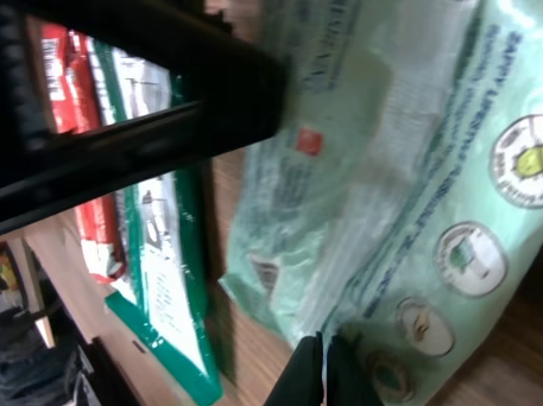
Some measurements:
What left-right and up-down translation of the end effector aligns it with the packet at (392, 224), leaving depth alone? Reply in plain English.
That's 14 mm right and 36 mm up.

How far from the tips of my gripper is the barcode at (49, 43)? Reply in plain English.
The fingertips are 224 mm from the barcode at (49, 43).

depth of the packet at (392, 224)
Reply in plain English.
79 mm from the camera.

